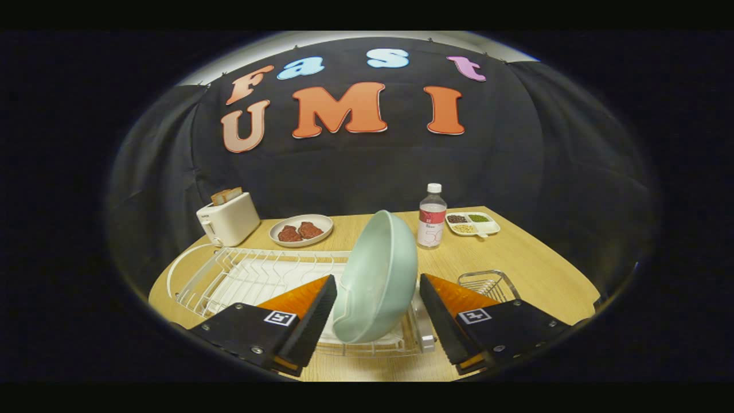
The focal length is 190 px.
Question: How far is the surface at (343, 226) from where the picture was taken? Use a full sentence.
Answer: The surface at (343, 226) is at a depth of 23.1 inches.

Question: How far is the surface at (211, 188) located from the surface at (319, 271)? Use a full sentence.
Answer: The vector from the surface at (211, 188) to the surface at (319, 271) has a length of 32.9 inches.

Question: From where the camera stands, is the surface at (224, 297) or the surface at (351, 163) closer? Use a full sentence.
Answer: For the surface at (224, 297) versus the surface at (351, 163), closer to the camera is the surface at (224, 297).

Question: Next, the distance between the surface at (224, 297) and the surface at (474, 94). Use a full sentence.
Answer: The surface at (474, 94) lies at a distance from the surface at (224, 297) of about 42.7 inches.

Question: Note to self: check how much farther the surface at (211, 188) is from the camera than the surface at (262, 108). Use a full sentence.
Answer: The extra depth of the surface at (211, 188) over the surface at (262, 108) is 5.4 inches.

